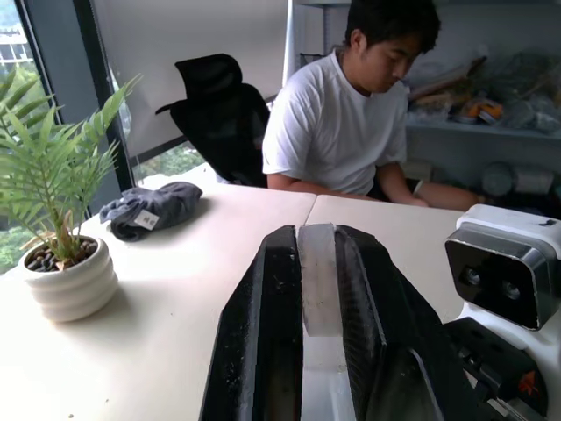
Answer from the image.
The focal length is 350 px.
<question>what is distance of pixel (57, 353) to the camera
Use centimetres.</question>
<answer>37 cm, roughly.</answer>
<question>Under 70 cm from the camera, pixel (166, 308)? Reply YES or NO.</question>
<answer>YES.</answer>
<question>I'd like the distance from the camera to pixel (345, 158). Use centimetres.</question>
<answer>About 103 cm.</answer>
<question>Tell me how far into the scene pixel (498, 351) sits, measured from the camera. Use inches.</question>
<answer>It's roughly 6 in from the lens.</answer>
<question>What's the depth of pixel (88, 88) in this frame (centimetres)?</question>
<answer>It's 92 cm away.</answer>
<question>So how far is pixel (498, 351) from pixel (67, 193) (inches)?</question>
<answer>roughly 16 in</answer>
